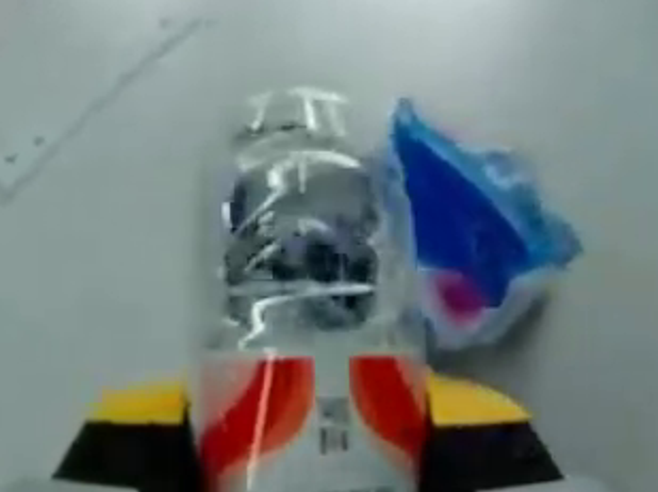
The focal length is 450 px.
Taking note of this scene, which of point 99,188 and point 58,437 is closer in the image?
point 58,437

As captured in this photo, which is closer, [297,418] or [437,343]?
[297,418]

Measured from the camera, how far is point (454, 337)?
210 millimetres

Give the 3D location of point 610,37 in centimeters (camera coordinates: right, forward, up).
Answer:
(33.6, 41.3, 23.0)

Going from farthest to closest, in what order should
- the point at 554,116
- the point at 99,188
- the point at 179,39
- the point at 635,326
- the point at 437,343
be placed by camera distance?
1. the point at 179,39
2. the point at 554,116
3. the point at 99,188
4. the point at 635,326
5. the point at 437,343

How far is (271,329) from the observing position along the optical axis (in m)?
0.08

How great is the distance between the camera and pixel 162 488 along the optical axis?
0.219ft

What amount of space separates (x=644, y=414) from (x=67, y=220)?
42.6 cm

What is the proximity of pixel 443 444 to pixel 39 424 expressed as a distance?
0.847 feet

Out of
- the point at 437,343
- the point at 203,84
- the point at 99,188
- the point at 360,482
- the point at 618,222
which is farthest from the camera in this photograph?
the point at 203,84

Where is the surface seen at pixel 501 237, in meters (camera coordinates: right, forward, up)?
(0.088, 0.218, 0.003)

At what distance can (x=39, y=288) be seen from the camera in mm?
274

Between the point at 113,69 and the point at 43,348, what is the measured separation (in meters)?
0.29

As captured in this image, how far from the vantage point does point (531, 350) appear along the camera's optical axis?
250 millimetres

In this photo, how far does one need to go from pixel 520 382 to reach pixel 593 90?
294mm

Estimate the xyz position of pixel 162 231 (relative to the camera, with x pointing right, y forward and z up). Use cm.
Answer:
(-11.4, 29.8, 0.9)

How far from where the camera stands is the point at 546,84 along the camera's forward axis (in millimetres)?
370

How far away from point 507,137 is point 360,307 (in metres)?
0.30

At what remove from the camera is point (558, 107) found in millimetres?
354

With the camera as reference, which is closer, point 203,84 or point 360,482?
point 360,482

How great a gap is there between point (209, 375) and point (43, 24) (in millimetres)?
612

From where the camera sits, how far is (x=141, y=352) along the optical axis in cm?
25.3

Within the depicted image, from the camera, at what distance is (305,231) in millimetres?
91
